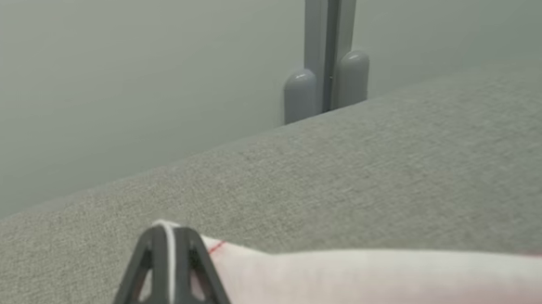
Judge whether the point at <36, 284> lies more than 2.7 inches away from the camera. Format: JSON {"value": true}
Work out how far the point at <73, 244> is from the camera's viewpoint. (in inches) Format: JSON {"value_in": 7.4}
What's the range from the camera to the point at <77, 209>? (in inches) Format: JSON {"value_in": 8.2}
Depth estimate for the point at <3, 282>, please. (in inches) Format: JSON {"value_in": 6.7}
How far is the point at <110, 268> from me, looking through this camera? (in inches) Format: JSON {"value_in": 6.8}
